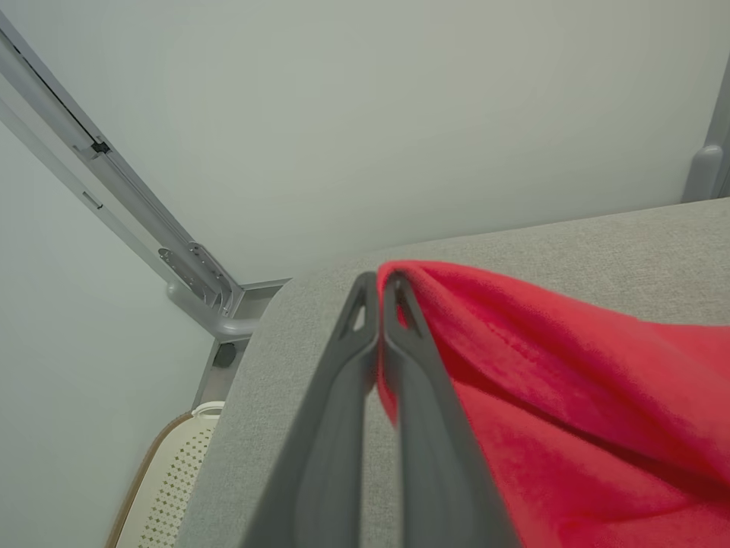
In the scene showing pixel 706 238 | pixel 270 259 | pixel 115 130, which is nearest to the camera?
pixel 706 238

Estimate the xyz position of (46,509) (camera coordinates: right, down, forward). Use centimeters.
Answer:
(-40.0, 29.7, 45.4)

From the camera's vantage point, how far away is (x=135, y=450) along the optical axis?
59.0cm

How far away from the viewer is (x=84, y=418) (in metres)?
0.524

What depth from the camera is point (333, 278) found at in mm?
430

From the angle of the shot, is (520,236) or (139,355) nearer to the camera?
(520,236)

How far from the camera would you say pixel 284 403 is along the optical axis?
13.06 inches

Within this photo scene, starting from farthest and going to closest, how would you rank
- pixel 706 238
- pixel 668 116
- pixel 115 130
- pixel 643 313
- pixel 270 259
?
pixel 270 259
pixel 115 130
pixel 668 116
pixel 706 238
pixel 643 313

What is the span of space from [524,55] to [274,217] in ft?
1.676

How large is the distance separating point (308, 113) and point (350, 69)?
3.83 inches

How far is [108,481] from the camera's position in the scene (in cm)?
53.8

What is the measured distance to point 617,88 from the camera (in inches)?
19.33

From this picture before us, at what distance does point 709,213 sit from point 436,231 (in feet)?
1.426

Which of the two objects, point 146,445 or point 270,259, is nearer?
point 146,445

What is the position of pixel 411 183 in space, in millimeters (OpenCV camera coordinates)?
(82, -160, 650)

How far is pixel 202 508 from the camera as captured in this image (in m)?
0.303

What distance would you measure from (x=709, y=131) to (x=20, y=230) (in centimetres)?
98.3

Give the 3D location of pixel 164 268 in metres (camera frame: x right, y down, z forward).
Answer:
(-0.393, -0.012, 0.726)

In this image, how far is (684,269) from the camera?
0.283m

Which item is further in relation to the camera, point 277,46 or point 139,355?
point 139,355

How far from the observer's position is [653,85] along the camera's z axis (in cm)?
48.1

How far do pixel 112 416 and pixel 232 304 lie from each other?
0.394 metres

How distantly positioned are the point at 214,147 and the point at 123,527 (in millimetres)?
610
